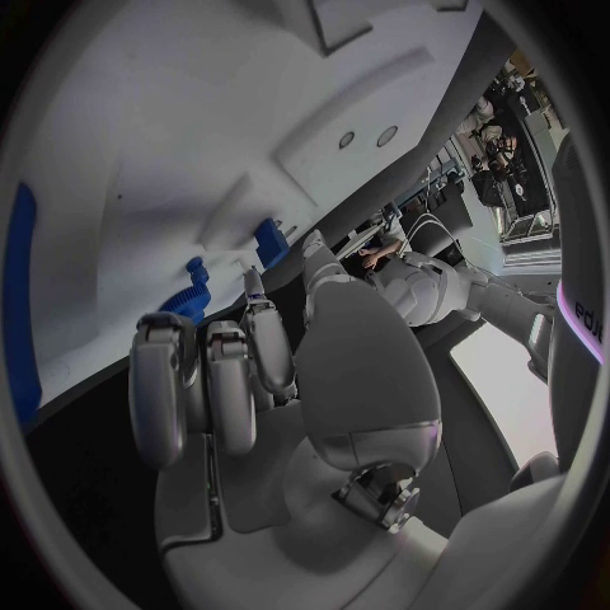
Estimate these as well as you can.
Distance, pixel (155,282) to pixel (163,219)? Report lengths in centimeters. Roughly 5.2 cm in a straight line.
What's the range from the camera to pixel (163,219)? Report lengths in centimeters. About 6.2 cm from the camera.
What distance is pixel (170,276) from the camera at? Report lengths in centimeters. 10.4 cm or so.
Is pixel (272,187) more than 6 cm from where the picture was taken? yes
